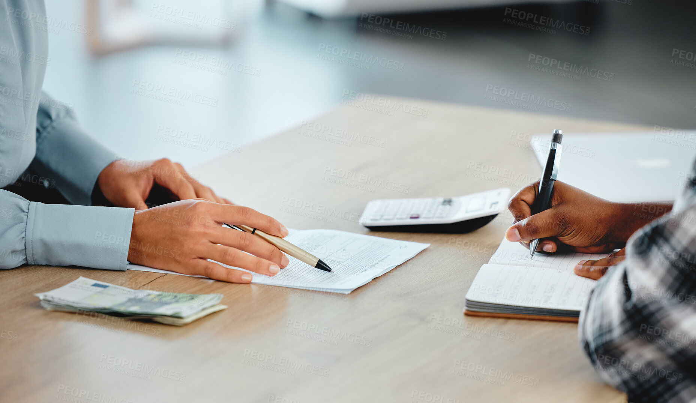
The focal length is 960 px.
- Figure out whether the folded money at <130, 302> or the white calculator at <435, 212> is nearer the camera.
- The folded money is in front.
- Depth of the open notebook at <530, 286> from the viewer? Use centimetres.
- About 87cm from the camera.
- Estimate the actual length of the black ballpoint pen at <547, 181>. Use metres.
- About 0.13m.
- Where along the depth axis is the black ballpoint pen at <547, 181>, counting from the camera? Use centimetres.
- Approximately 97cm.
